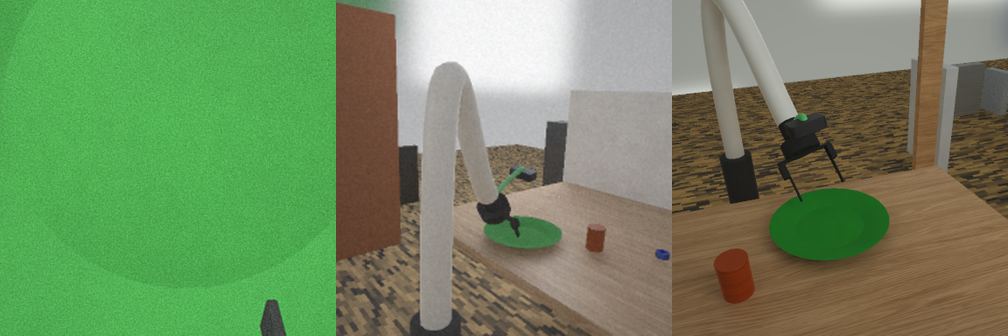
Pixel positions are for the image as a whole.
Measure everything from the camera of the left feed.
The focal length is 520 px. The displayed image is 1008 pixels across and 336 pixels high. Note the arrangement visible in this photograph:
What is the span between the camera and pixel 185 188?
0.19 m

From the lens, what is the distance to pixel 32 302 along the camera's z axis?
18.2 centimetres

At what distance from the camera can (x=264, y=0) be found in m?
0.19

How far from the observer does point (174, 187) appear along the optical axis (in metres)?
0.19

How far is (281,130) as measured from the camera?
18.7 centimetres

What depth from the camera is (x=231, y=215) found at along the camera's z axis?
18.6 centimetres

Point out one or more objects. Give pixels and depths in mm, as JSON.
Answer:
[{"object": "plate", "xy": [197, 158], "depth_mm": 189}]

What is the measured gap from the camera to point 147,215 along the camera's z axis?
0.618 feet

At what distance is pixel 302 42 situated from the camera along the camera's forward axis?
18.9cm
